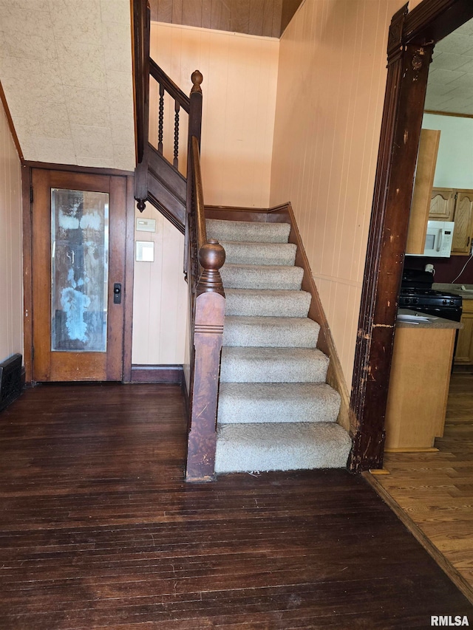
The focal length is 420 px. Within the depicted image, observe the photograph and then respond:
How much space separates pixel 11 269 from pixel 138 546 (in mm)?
2692

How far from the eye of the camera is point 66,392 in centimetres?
386

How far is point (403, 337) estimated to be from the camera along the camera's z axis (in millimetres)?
2869

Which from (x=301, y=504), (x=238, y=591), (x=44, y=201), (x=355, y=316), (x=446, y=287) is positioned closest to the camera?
(x=238, y=591)

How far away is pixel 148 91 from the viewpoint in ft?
11.4

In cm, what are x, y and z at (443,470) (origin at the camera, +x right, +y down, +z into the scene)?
(140, 105, 279)

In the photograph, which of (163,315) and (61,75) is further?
(163,315)

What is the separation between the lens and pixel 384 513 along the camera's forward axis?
2281 millimetres

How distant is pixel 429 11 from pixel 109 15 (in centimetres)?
179

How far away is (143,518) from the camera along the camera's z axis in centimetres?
213

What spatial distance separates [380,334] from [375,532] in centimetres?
110

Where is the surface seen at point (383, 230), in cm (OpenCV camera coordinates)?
(87, -50, 245)

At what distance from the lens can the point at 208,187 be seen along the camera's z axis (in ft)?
16.3

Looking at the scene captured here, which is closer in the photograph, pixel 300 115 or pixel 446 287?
pixel 300 115

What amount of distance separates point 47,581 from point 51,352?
2628 mm

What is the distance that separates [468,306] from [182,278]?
348 cm

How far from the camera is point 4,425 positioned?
310cm

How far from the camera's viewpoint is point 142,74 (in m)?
2.98

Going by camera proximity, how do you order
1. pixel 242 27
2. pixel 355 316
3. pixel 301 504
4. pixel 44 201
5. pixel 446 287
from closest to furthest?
pixel 301 504 → pixel 355 316 → pixel 44 201 → pixel 242 27 → pixel 446 287

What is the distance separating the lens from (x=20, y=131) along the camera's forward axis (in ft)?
11.2

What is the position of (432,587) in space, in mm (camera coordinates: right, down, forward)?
(838, 1165, 1773)

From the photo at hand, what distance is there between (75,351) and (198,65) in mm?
3397

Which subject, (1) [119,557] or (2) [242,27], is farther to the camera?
(2) [242,27]
